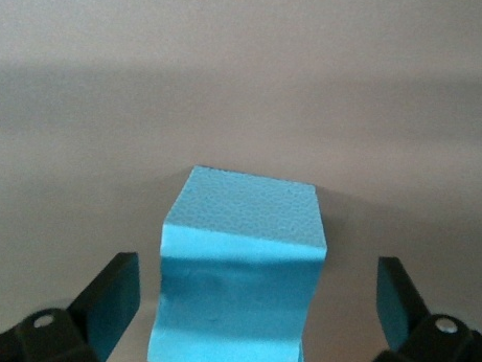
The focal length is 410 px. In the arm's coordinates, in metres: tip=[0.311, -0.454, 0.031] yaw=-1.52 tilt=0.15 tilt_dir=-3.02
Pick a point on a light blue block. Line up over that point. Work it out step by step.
Light blue block: pixel (239, 287)
Going straight down, the gripper lands at: (259, 277)
Offset right in the picture ≈ -0.006 m
Offset up in the picture ≈ 0.007 m, ignoring height (the point only appears below the landing spot because of the viewpoint)
Picture right, in the arm's axes = (cos(yaw), sin(yaw)) = (cos(-1.52), sin(-1.52)) = (0.051, -0.999)
Picture up, in the arm's axes = (-sin(yaw), cos(yaw)) = (0.999, 0.051)
Move = offset right × picture right + offset up × picture up = -0.006 × (0.051, -0.999) + 0.007 × (0.999, 0.051) = (0.007, 0.006) m
Target = tip + move = (0.311, -0.454) + (0.007, 0.006) = (0.318, -0.448) m
Length of the move = √(0.007² + 0.006²) = 0.009 m
Lined up before moving (within 0.02 m)? 0.009 < 0.02, so yes
